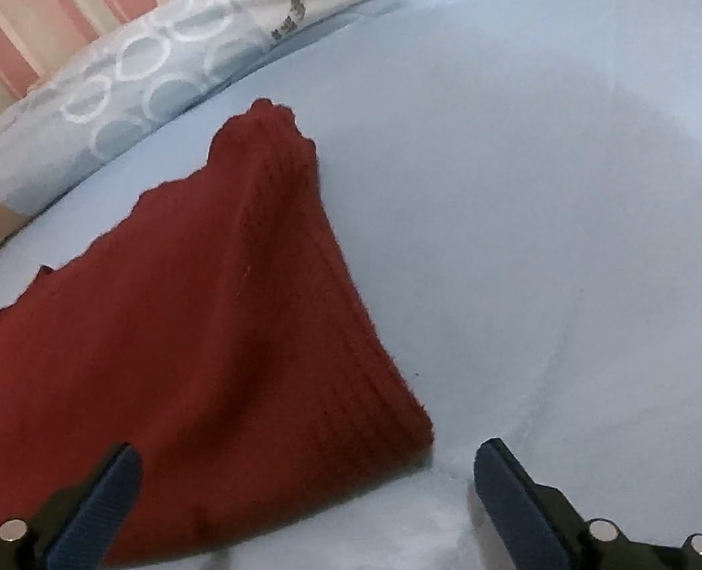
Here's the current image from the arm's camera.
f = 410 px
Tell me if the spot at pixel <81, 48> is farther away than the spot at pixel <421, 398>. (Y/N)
Y
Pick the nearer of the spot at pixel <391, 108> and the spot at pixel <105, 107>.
the spot at pixel <391, 108>
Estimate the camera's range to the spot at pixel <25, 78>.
~107.8 cm
